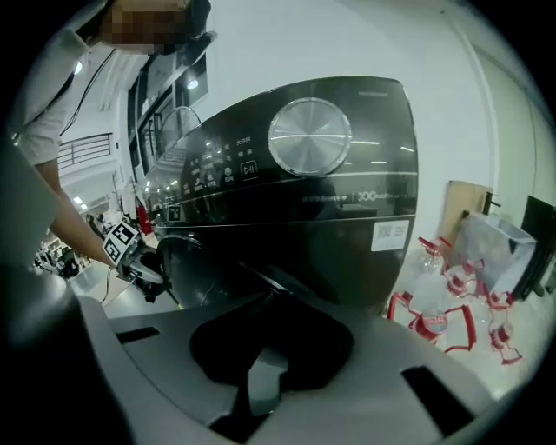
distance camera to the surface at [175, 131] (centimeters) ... 142
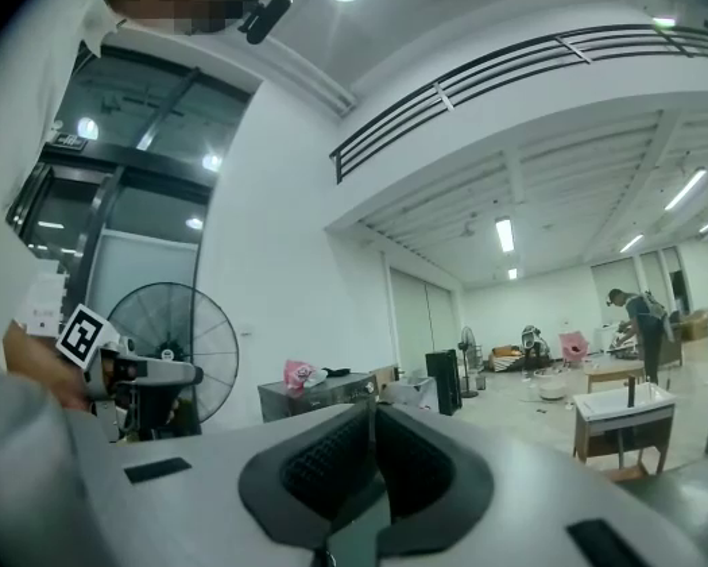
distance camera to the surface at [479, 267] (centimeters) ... 460
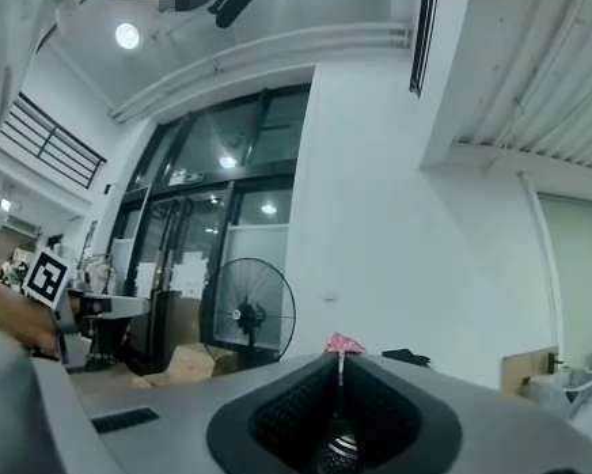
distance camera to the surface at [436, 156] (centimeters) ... 144
